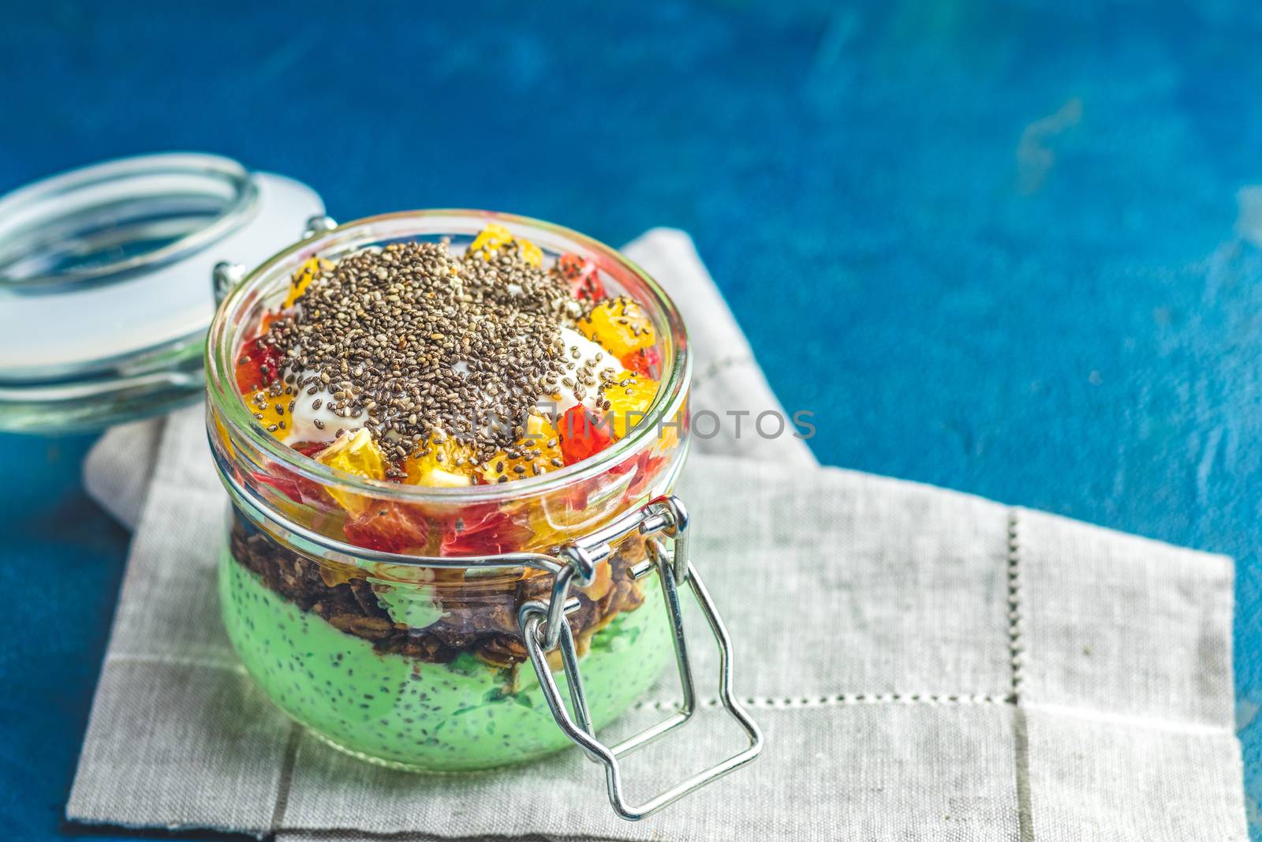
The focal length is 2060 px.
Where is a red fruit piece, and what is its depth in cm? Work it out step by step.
Location: (389, 528)
Endpoints: (344, 530), (428, 528)
Size in pixels = sqrt((428 - 344)**2 + (530 - 528)**2) = 84 px
Actual size ~ 1.6 cm
Depth = focal length * actual size / size in pixels = 2060 * 1.6 / 84 = 39.2 cm
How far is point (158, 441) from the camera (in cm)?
53.3
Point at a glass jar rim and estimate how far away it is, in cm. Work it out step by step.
Location: (471, 492)
Endpoints: (206, 368), (691, 360)
Size in pixels = sqrt((691 - 206)**2 + (368 - 360)**2) = 485 px
Actual size ~ 9.8 cm
Depth = focal length * actual size / size in pixels = 2060 * 9.8 / 485 = 41.6 cm
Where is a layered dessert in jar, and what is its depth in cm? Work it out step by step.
Location: (439, 469)
Endpoints: (405, 765), (470, 212)
Size in pixels = sqrt((470 - 405)**2 + (765 - 212)**2) = 557 px
Actual size ~ 11.4 cm
Depth = focal length * actual size / size in pixels = 2060 * 11.4 / 557 = 42.2 cm
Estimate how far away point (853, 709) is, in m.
0.46
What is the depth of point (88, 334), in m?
0.51
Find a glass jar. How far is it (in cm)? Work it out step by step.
Location: (458, 559)
Endpoints: (211, 398), (756, 751)
Size in pixels = sqrt((756 - 211)**2 + (751 - 398)**2) = 649 px
Actual size ~ 13.2 cm
Depth = focal length * actual size / size in pixels = 2060 * 13.2 / 649 = 41.9 cm
